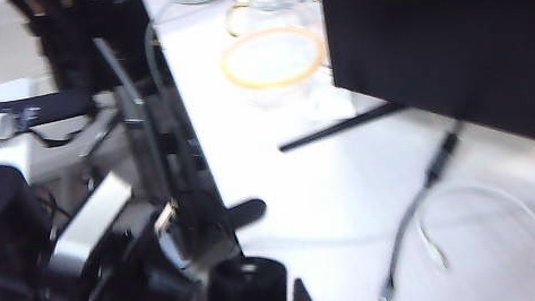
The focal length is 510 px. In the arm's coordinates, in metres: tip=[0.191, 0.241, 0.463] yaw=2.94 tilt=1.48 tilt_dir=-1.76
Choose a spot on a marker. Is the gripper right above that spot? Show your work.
Marker: at (246, 294)
Going straight down, the gripper lands at: (252, 285)
Error right in the image ≈ 0.001 m
Error up in the image ≈ -0.005 m
Image right, in the arm's axes = (cos(yaw), sin(yaw)) = (cos(2.94), sin(2.94)) = (-0.980, 0.200)
Image up, in the arm's axes = (-sin(yaw), cos(yaw)) = (-0.200, -0.980)
Move = error right · image right + error up · image up = 0.001 · (-0.980, 0.200) + (-0.005) · (-0.200, -0.980) = (0.000, 0.005) m
Target = tip + move = (0.191, 0.241) + (0.000, 0.005) = (0.191, 0.246) m
Distance to move = √(0.000² + 0.005²) = 0.005 m
Lined up (within 0.02 m)? 0.005 < 0.02, so yes
